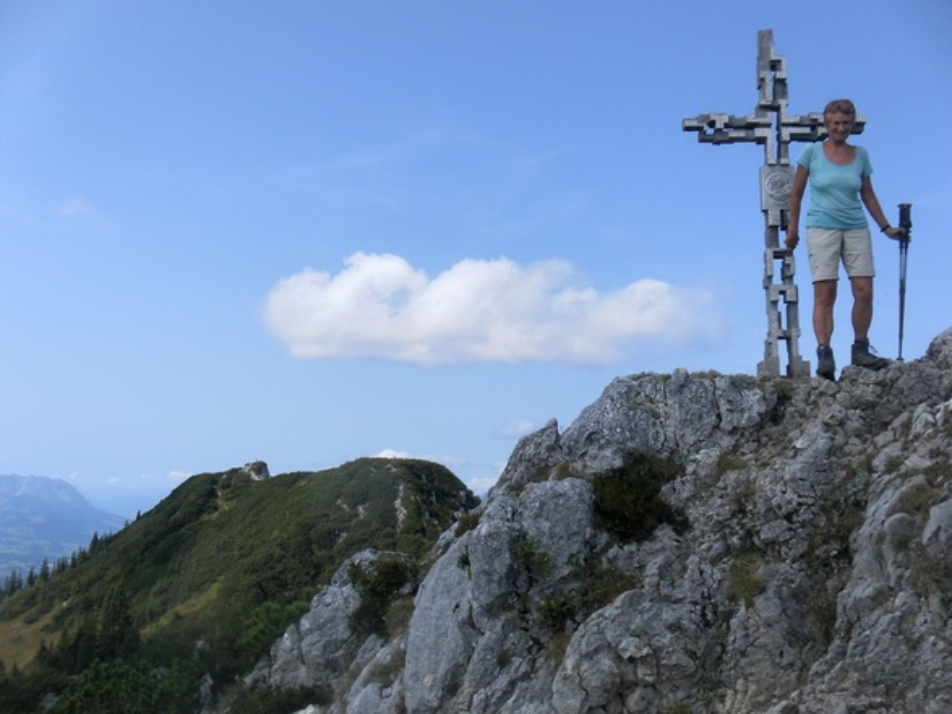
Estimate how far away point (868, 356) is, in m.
5.480
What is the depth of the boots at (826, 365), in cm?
553.0
